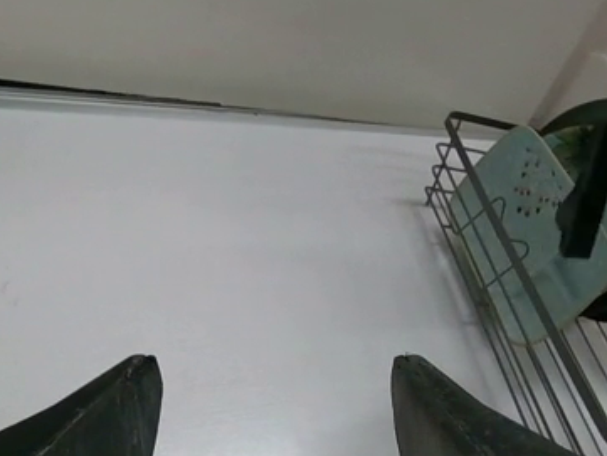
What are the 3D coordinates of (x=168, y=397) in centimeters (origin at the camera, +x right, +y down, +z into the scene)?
(-9.9, 12.4, 47.2)

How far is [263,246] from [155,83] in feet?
0.80

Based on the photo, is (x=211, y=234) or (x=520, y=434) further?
(x=211, y=234)

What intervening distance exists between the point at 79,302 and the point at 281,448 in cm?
19.1

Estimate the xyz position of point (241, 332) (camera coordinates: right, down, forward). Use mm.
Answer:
(-52, 87, 542)

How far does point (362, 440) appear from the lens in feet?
1.67

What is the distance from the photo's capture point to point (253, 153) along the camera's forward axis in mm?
728

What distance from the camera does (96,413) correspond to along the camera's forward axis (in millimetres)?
103

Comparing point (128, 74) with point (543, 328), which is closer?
point (543, 328)

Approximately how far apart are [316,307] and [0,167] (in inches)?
11.94

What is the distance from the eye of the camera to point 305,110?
0.85 m

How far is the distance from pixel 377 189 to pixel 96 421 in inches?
26.78

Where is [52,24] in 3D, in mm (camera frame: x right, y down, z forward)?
(-241, -194, 649)

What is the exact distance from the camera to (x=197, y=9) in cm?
69.8

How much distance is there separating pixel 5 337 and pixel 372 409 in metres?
0.29

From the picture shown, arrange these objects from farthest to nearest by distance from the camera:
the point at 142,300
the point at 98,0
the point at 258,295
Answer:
the point at 98,0
the point at 258,295
the point at 142,300

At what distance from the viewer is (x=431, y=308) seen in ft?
2.14

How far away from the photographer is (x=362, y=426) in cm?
51.8

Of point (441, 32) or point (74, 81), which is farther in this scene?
point (441, 32)

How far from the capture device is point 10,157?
59.2cm

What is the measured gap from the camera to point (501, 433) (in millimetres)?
92

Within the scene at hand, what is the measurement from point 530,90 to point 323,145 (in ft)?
1.27

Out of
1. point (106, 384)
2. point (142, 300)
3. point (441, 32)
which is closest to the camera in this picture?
point (106, 384)
